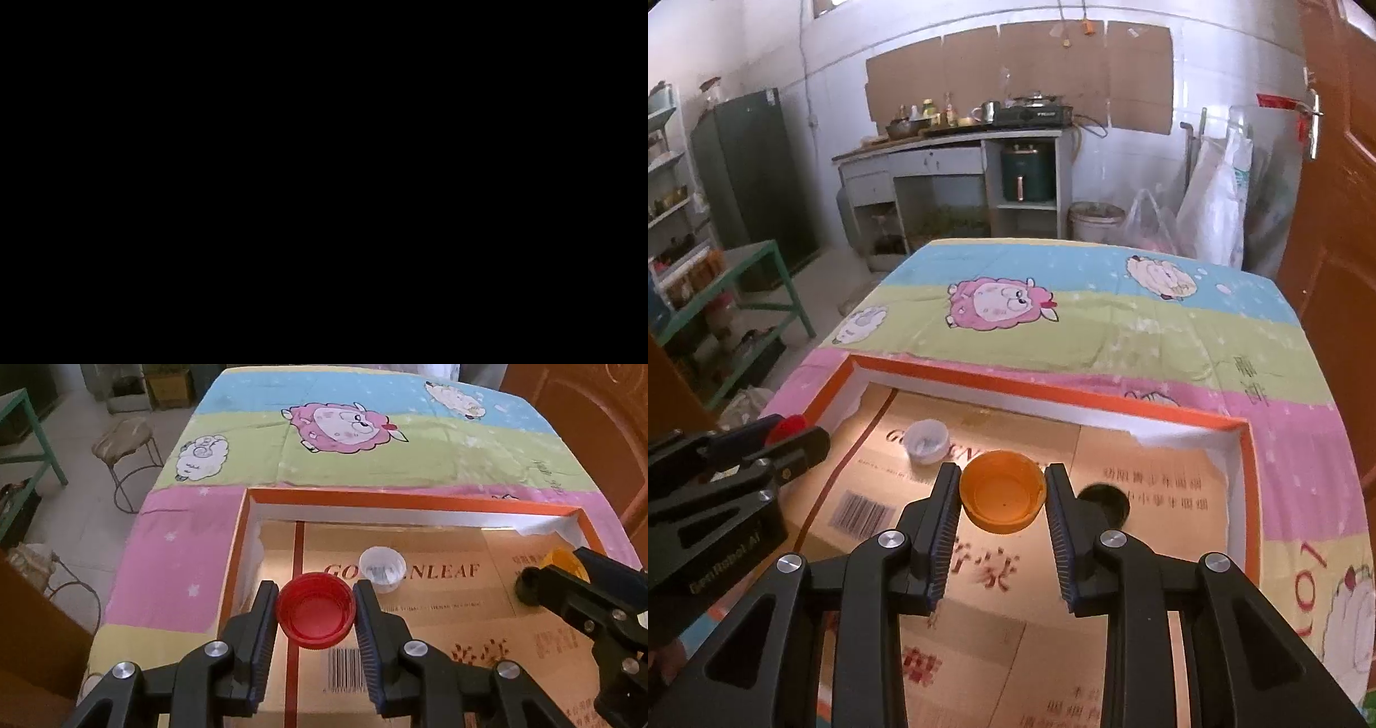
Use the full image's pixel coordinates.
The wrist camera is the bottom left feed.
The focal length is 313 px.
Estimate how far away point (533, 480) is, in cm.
29.2
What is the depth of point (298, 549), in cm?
21.4
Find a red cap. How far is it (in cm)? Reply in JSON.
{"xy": [316, 609], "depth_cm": 11.8}
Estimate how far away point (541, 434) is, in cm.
37.4
